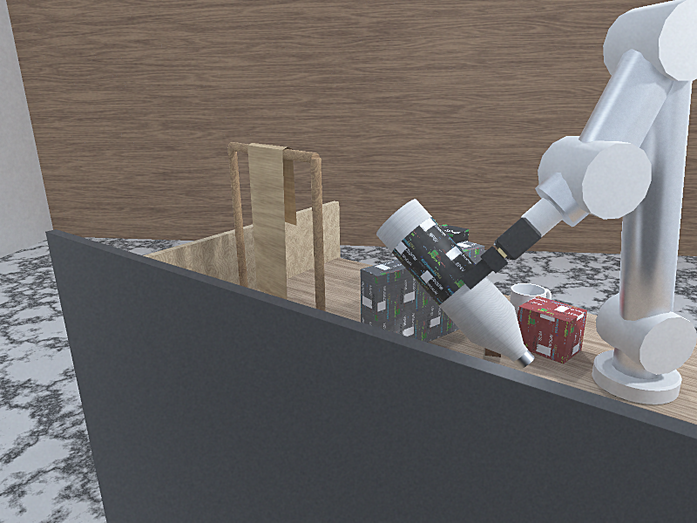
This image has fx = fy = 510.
How much more distant than the bottle at (x=446, y=284) is the box at (x=551, y=328) in centimetres?
Answer: 23.8 cm
Which has the larger distance to the camera, point (x=630, y=383) or point (x=658, y=146)?
Answer: point (x=630, y=383)
dist the box at (x=551, y=328) to the bottle at (x=446, y=284) in centimetres?
Answer: 36.3 cm
Say the depth of point (x=644, y=175). (Unit: centimetres)
Answer: 73.0 cm
Check if point (x=260, y=285) is closer to camera than point (x=391, y=309).
Answer: no
What's the depth of point (x=531, y=343) in this frame in centimetres?
Answer: 107.4 cm
Give me the range from the camera to point (x=602, y=414). (Unit: centimetres)
Answer: 41.8 cm
